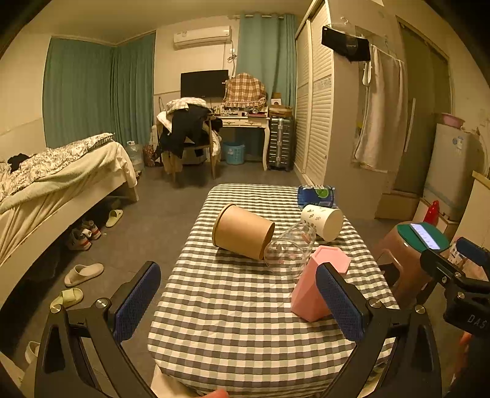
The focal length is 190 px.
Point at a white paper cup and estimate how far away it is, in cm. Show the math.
Location: (322, 217)
Edges: (319, 239), (323, 206)
Size in pixels = sqrt((323 - 319)^2 + (239 - 206)^2) = 33 px
Physical size ≈ 6.7 cm
Depth = focal length * physical size / size in pixels = 190 * 6.7 / 33 = 38.6 cm
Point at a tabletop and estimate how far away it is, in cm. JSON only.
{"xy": [233, 324], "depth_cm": 21.5}
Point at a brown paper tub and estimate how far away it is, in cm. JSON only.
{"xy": [243, 231], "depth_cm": 30.3}
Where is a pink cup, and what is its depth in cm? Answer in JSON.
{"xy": [307, 296], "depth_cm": 20.6}
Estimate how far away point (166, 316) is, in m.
0.220
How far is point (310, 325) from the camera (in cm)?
20.8
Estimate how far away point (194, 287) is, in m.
0.272
